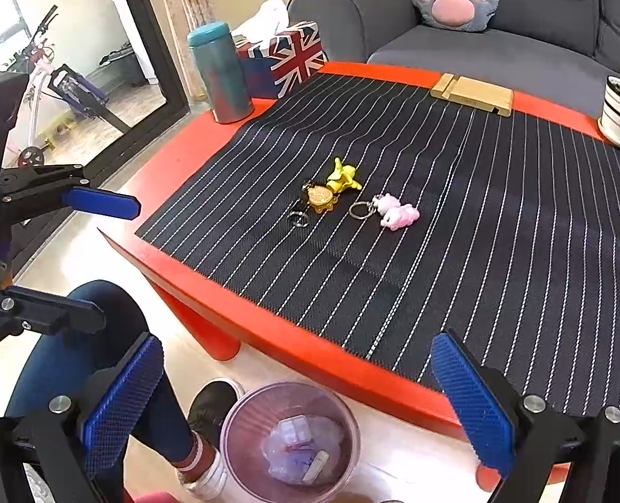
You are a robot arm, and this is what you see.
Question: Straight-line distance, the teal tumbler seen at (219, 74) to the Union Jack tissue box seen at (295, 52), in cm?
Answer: 15.1

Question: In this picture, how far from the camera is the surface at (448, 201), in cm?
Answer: 30.8

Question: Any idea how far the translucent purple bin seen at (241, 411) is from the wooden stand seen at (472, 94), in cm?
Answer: 60.6

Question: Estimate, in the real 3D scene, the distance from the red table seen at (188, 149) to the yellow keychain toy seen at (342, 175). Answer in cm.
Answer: 26.6

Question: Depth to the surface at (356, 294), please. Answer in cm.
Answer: 26.3

